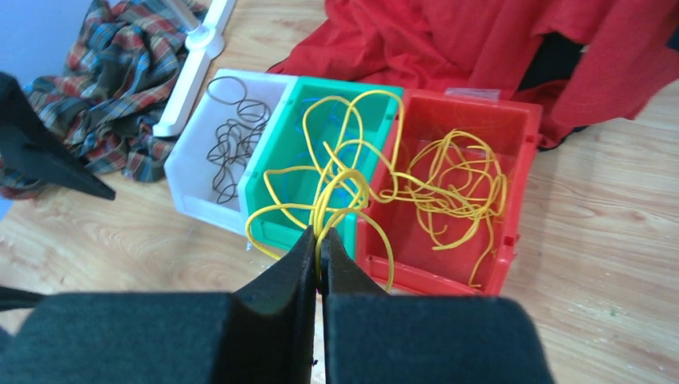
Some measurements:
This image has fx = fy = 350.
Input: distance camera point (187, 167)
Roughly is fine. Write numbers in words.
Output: Forty-one centimetres
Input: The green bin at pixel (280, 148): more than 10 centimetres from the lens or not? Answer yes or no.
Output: Yes
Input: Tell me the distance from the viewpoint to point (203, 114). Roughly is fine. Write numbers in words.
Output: Forty-one centimetres
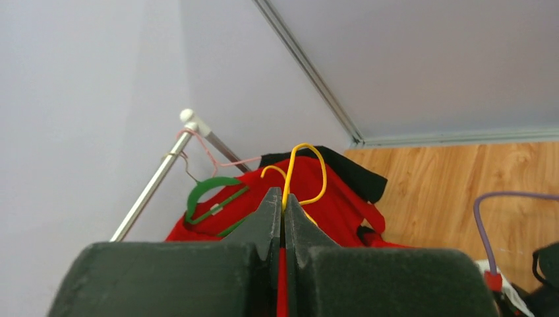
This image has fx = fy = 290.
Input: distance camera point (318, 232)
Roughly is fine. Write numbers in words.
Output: Nine centimetres
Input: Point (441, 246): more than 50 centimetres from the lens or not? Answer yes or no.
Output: Yes
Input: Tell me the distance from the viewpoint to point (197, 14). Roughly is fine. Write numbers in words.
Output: Seventy centimetres
